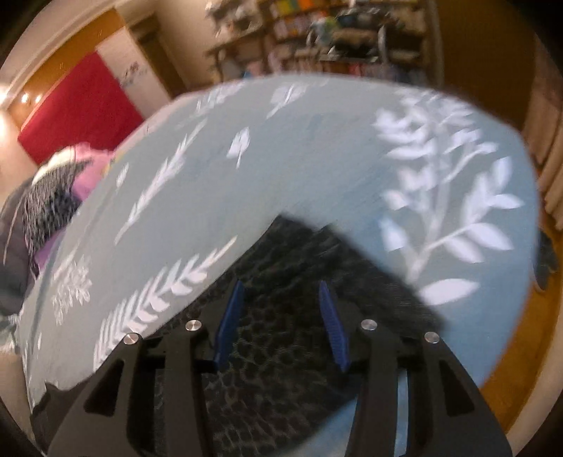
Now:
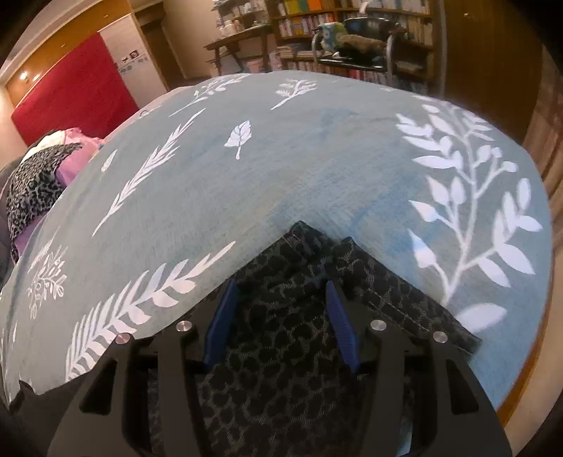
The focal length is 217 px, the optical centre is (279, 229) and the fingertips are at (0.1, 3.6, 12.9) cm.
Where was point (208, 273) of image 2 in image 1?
[216, 264]
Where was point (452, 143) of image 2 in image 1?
[426, 133]
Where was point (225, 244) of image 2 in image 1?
[229, 238]
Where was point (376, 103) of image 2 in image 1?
[359, 102]
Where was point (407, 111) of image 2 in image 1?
[388, 107]
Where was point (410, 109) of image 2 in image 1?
[390, 104]
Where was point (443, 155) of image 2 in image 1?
[416, 145]
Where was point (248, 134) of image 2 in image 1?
[247, 142]
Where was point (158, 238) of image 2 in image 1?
[172, 239]
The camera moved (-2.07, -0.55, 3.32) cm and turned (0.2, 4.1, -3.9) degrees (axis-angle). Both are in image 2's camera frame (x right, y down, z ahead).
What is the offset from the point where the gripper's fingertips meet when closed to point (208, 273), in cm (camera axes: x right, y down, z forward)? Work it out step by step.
Match in image 1: (216, 264)
Lens distortion: too large to triangulate
Estimated depth ≈ 15.3 cm
Right of the camera ≈ -5.3 cm
Down from the camera ≈ 3.3 cm
From the fingertips = (right, down, depth) - fingertips = (-5.3, 3.3, 15.3) - (0.1, 3.6, 12.9) = (-5.4, -0.3, 2.4) cm
Between the fingers? no
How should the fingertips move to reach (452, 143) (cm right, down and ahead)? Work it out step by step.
Match in image 1: (426, 133)
Lens distortion: too large to triangulate
Estimated depth ≈ 15.0 cm
Right of the camera ≈ 17.1 cm
Down from the camera ≈ -8.5 cm
From the fingertips = (right, down, depth) - fingertips = (17.1, -8.5, 15.0) - (0.1, 3.6, 12.9) = (17.0, -12.1, 2.1) cm
Between the fingers? no
